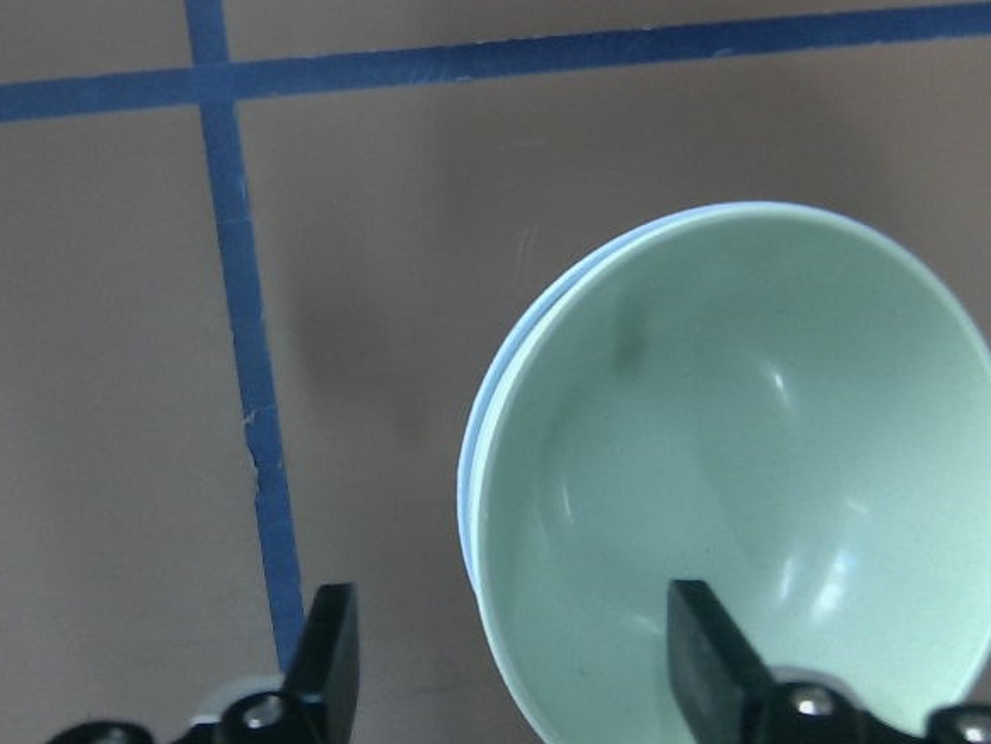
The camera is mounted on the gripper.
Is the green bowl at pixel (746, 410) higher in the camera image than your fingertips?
Yes.

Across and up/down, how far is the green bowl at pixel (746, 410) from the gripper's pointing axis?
You'd move 2.9 in right and 1.1 in up.

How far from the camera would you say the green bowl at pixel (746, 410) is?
Estimated at 9.2 in.

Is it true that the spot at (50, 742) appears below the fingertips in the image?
Yes.

